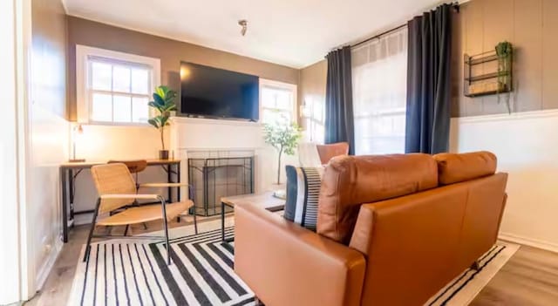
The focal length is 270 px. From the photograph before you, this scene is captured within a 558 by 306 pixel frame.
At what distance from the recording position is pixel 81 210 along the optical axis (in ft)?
10.5

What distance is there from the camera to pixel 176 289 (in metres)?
1.70

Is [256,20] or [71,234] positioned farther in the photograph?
[256,20]

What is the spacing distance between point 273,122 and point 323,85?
43.6 inches

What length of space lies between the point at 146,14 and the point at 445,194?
11.7 feet

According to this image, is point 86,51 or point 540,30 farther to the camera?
point 86,51

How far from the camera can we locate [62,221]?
2.74 meters

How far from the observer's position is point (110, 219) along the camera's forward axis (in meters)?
2.18

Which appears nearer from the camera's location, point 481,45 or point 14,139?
point 14,139

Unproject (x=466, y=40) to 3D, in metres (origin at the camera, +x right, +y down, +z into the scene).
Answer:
(2.03, -1.22, 2.89)

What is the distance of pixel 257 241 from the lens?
1362 millimetres

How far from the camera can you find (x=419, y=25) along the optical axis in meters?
3.17

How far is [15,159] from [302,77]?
444cm

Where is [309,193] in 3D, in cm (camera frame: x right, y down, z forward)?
(14, 19, 124)

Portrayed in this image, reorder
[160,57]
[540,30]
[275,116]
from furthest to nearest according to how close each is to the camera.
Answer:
[275,116] → [160,57] → [540,30]

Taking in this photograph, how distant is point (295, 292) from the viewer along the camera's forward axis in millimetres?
1111

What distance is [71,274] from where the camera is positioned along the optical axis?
193 centimetres

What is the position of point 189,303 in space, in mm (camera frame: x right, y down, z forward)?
(-516, 870, 1545)

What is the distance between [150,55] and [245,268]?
3.33m

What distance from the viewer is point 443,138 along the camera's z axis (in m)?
2.95

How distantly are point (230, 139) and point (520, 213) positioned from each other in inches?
137

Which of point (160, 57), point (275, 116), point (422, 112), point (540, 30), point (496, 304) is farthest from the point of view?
point (275, 116)

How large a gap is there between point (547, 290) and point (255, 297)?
6.13 feet
